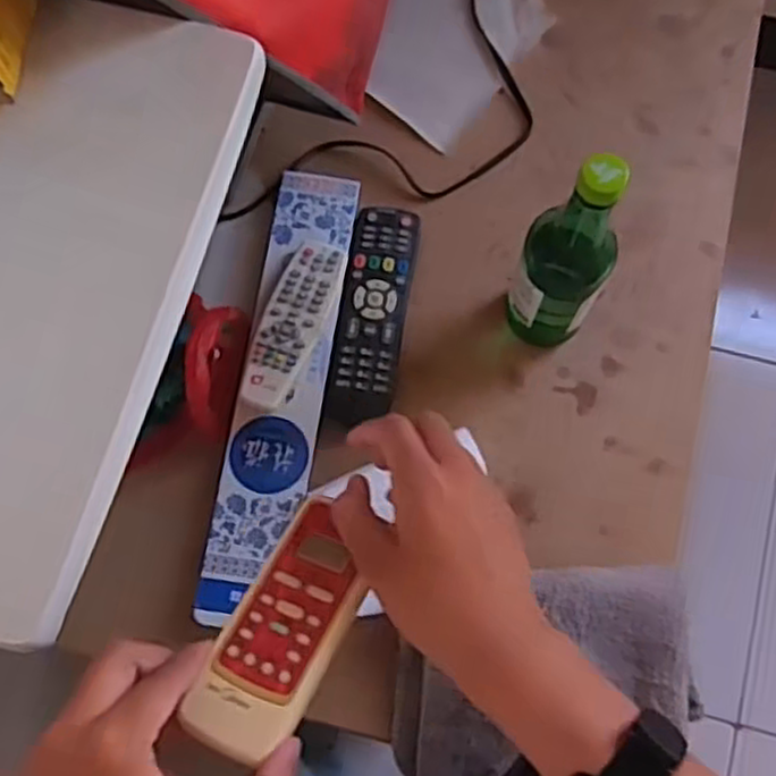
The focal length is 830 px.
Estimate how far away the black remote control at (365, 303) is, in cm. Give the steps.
Edges: (390, 207), (353, 426)
True size parallel to the image plane ≈ 17.9 cm
Size in the image = √((390 - 353)² + (426 - 207)²) = 222 px
Depth = focal length · true size / size in the image = 830 · 17.9 / 222 = 66.9 cm
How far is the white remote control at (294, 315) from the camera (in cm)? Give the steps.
Edges: (329, 244), (255, 407)
True size parallel to the image plane ≈ 14.0 cm
Size in the image = √((329 - 255)² + (407 - 244)²) = 179 px
Depth = focal length · true size / size in the image = 830 · 14.0 / 179 = 64.9 cm
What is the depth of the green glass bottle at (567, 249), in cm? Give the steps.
Edges: (602, 153), (538, 347)
True size parallel to the image plane ≈ 14.2 cm
Size in the image = √((602 - 538)² + (347 - 153)²) = 204 px
Depth = focal length · true size / size in the image = 830 · 14.2 / 204 = 57.8 cm
